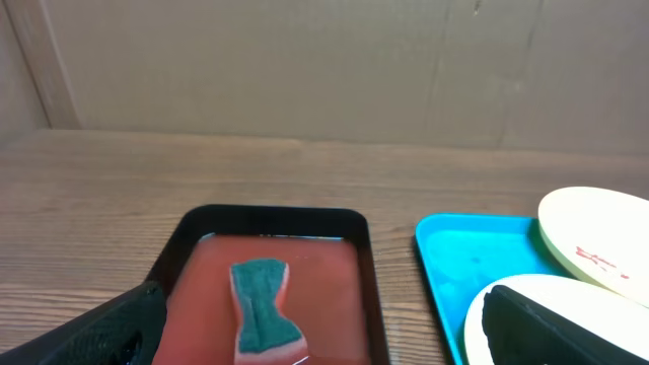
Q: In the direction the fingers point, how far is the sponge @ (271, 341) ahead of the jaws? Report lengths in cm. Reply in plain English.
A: Only counting the approach direction, the sponge @ (271, 341) is forward of the fingertip plane by 8.7 cm.
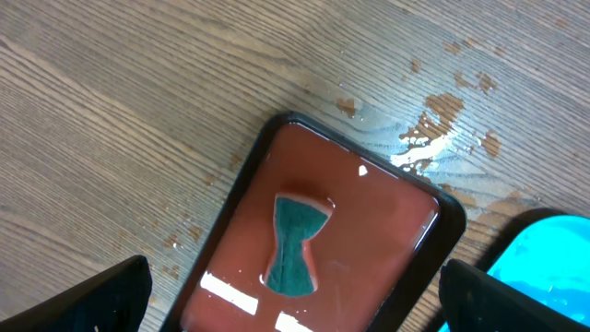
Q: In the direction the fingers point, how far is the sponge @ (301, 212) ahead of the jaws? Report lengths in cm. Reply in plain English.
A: Only counting the approach direction, the sponge @ (301, 212) is forward of the fingertip plane by 14.8 cm.
